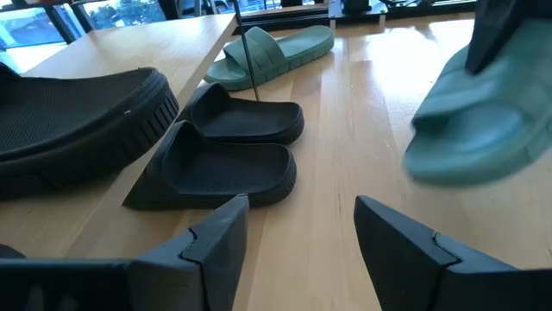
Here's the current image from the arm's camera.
Q: With depth held fixed, what translation aligns the gripper with the teal slide at (279, 55), in centimetres? Digits only. Positive means right and up.
A: (-1.1, 5.8)
Q: By how much, and which way, is the black slide at (202, 171) off to the side of the gripper, in centimetres? Digits only. Use signs: + is right.
A: -9.6
Q: Along the gripper's forward direction, how far do the fingertips have left to the teal slide at (279, 55), in centimetres? Digits only.
A: 41.2
Q: What is the remaining forward travel for the fingers to reach the black slide at (202, 171), in centimetres? Digits only.
A: 19.2
